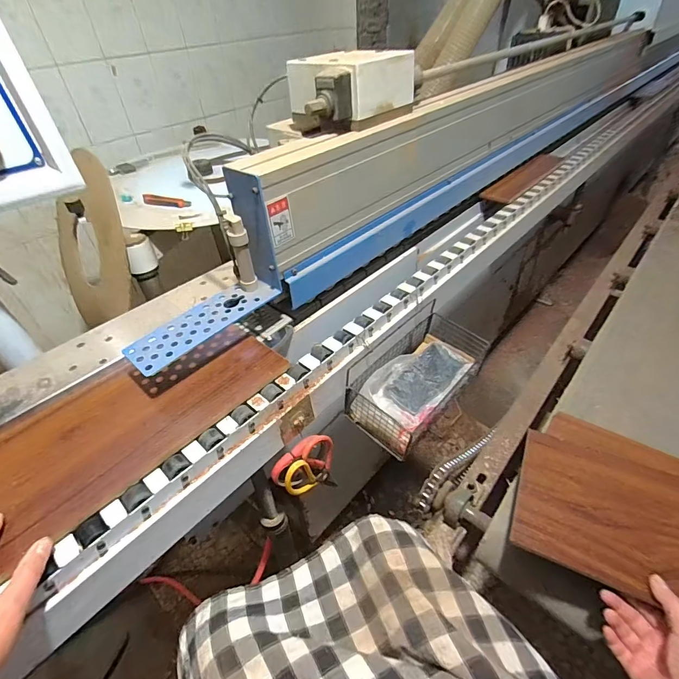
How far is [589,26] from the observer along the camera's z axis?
1234mm

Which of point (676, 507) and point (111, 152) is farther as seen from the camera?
point (111, 152)

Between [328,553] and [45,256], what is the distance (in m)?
1.987

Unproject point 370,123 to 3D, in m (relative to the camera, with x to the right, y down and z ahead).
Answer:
(0.050, -0.355, 0.623)

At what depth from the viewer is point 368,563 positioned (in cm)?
51.2

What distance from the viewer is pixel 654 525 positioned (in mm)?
508

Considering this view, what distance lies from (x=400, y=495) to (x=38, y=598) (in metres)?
1.206

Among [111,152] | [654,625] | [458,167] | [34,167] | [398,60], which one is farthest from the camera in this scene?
[111,152]

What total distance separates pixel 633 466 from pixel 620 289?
0.794 meters

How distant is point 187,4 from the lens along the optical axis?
1948 mm

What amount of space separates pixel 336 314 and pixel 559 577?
0.570m

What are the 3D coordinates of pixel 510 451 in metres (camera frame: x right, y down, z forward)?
(0.349, 0.228, 0.774)

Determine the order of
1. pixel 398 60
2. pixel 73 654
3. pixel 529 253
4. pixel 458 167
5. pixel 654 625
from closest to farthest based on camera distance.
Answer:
1. pixel 654 625
2. pixel 398 60
3. pixel 458 167
4. pixel 73 654
5. pixel 529 253

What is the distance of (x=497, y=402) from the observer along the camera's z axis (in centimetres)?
162.5

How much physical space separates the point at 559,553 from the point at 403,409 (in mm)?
290

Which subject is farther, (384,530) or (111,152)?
(111,152)

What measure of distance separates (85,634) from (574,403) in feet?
4.627

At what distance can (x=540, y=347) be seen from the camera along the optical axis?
6.317ft

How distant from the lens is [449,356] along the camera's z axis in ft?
2.495

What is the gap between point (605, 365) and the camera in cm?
85.1

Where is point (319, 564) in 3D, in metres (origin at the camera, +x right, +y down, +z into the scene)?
(-0.029, 0.326, 0.551)

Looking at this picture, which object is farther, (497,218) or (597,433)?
(497,218)

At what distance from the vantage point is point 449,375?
0.720 metres
